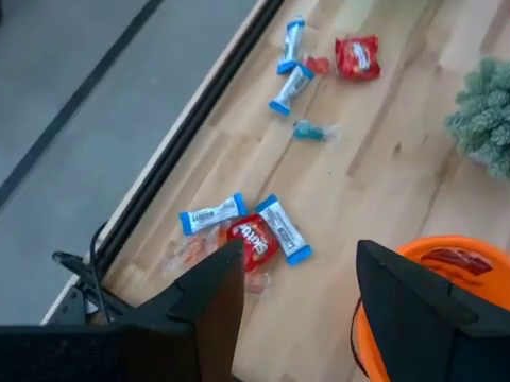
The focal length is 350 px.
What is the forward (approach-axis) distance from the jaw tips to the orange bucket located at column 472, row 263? 196 millimetres
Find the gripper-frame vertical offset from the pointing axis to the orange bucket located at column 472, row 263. 123 millimetres down
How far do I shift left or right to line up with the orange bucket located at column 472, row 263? 186 millimetres right
